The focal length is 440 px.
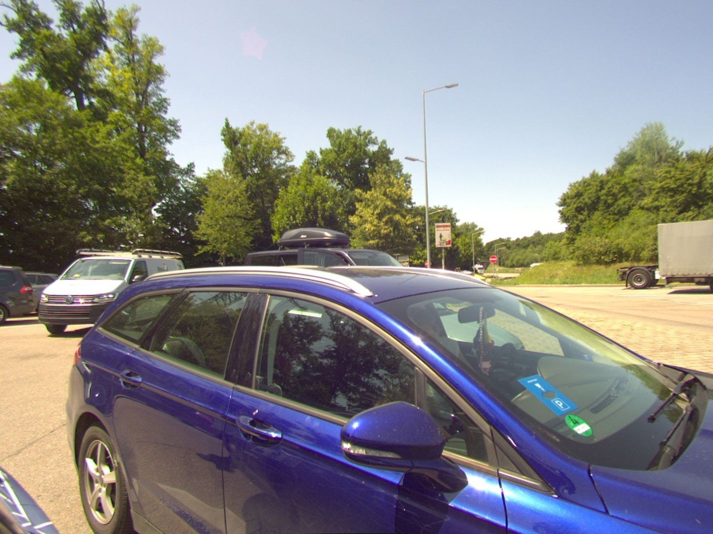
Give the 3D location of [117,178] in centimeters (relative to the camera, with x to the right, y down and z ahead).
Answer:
(-1492, -538, 2792)

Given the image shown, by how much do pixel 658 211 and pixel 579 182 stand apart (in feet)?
43.2

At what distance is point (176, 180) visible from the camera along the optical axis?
133 ft

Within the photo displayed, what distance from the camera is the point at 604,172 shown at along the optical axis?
49042 mm

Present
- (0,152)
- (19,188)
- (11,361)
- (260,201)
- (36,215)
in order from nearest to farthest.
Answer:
(11,361) < (19,188) < (0,152) < (36,215) < (260,201)

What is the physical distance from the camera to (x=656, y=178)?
4469 centimetres

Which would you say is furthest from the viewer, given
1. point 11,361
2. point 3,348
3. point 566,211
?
point 566,211

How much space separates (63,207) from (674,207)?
4462 centimetres

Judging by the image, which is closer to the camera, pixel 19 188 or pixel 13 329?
pixel 13 329

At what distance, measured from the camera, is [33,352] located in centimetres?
845

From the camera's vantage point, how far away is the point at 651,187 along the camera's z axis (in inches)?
1523

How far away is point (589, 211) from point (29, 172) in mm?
47106

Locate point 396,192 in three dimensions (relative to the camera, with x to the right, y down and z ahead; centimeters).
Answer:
(219, -400, 2435)

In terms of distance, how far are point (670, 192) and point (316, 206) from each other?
2962 cm

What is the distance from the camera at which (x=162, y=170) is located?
121 feet

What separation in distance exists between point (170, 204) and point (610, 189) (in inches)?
1676

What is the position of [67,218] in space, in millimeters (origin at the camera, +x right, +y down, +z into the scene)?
(-17882, -2915, 27615)

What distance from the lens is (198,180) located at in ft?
158

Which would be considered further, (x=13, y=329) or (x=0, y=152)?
(x=0, y=152)

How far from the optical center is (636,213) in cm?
4354

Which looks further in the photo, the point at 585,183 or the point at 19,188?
the point at 585,183

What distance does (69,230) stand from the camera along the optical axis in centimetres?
2470

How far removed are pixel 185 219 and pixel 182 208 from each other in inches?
105
